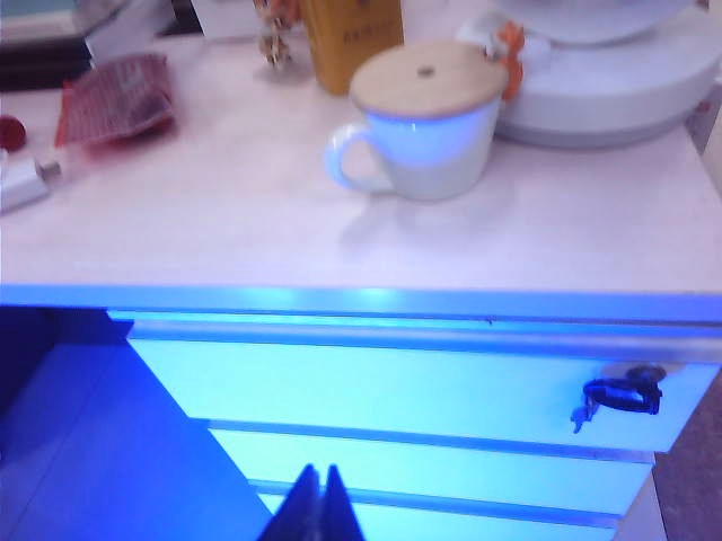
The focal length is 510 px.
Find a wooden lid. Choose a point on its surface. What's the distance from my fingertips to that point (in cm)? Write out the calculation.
Where the fingertips would meet: at (319, 468), depth ≈ 9.6 cm
Wooden lid: at (426, 79), depth ≈ 33.7 cm
Forward = object depth − fingertip depth = 33.7 − 9.6 = 24.1 cm
Right of the fingertips ≈ 4.8 cm
Down from the fingertips ≈ -16.1 cm
Distance = √(forward² + right² + down²) = √(24.1² + 4.8² + (-16.1)²) = 29.4 cm
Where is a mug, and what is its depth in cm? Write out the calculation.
Location: (432, 158)
Edges: (325, 164), (490, 145)
Apparent span = √((490 − 325)² + (164 − 145)²) = 166 px
Actual span ≈ 11.6 cm
Distance = focal length × actual span / apparent span = 510 × 11.6 / 166 = 35.6 cm
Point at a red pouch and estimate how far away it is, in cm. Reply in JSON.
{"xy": [119, 100], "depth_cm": 49.8}
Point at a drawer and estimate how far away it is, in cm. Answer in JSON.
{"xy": [422, 393], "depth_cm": 39.8}
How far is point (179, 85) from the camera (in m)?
0.583
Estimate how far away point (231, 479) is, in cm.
102.4
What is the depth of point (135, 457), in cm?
108.7
